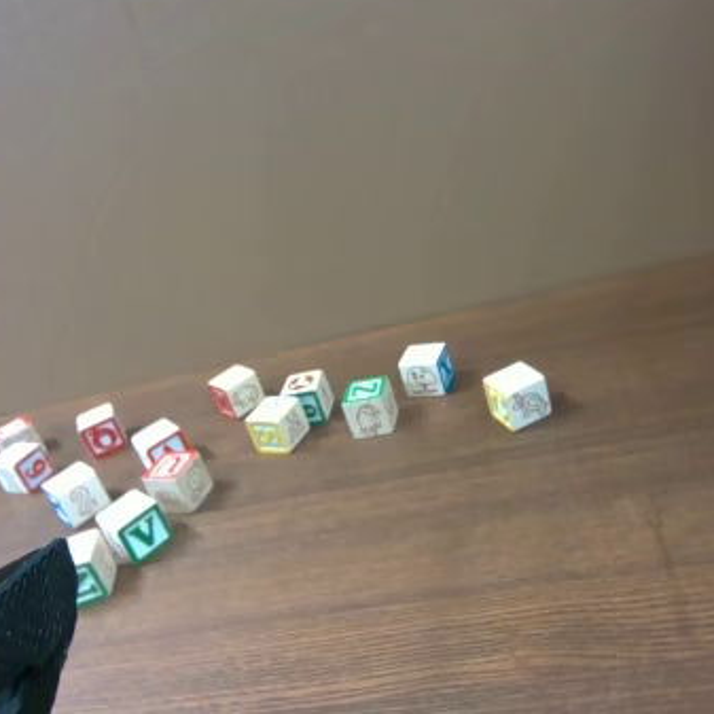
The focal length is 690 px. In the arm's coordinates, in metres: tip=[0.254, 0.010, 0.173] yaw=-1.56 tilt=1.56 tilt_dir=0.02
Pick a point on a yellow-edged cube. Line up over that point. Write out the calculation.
Yellow-edged cube: pixel (518, 395)
Going straight down, the gripper lands: below the image
Error right in the image: about 0.027 m
Error up in the image: about 0.306 m
Image right, in the arm's axes = (cos(yaw), sin(yaw)) = (cos(-1.56), sin(-1.56)) = (0.011, -1.000)
Image up, in the arm's axes = (-sin(yaw), cos(yaw)) = (1.000, 0.011)
Move = error right * image right + error up * image up = 0.027 * (0.011, -1.000) + 0.306 * (1.000, 0.011) = (0.306, -0.024) m
Target = tip + move = (0.254, 0.010) + (0.306, -0.024) = (0.560, -0.014) m
Length of the move = sqrt(0.306^2 + (-0.024)^2) = 0.307 m
Lined up before moving (within 0.02 m)? 0.307 >= 0.02, so no
